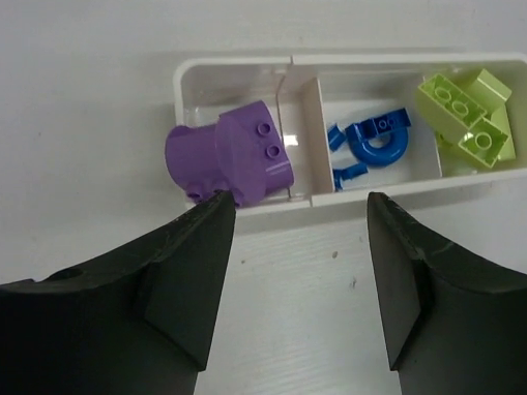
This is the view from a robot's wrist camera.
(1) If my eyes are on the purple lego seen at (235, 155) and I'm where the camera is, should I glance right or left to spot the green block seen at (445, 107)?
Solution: Right.
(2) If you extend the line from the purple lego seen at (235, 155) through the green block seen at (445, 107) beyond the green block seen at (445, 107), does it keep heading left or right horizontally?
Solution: Right.
